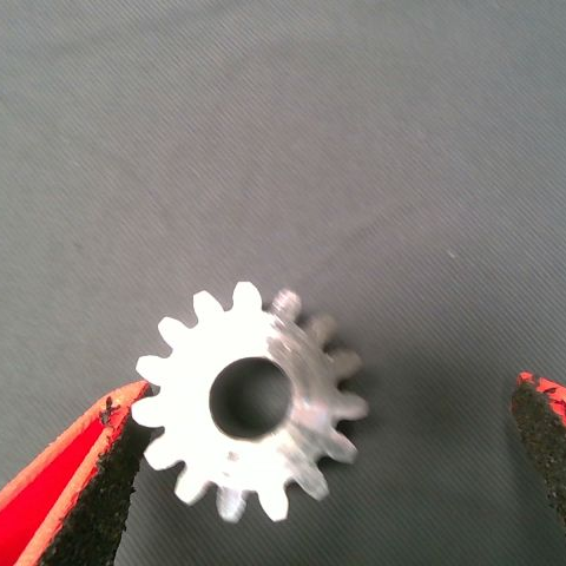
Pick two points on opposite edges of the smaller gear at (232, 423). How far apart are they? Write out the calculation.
Physical size ≈ 3.6 cm
Edges: (179, 499), (303, 325)
Size in pixels = sqrt((303 - 179)^2 + (499 - 325)^2) = 214 px
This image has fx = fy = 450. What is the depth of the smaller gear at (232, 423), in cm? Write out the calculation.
Depth = focal length * physical size / size in pixels = 450 * 3.6 / 214 = 7.6 cm
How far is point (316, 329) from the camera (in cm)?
8.6
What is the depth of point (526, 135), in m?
0.111
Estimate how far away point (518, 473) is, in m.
0.098
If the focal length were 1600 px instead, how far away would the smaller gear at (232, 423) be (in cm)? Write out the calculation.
Depth = focal length * physical size / size in pixels = 1600 * 3.6 / 214 = 26.9 cm
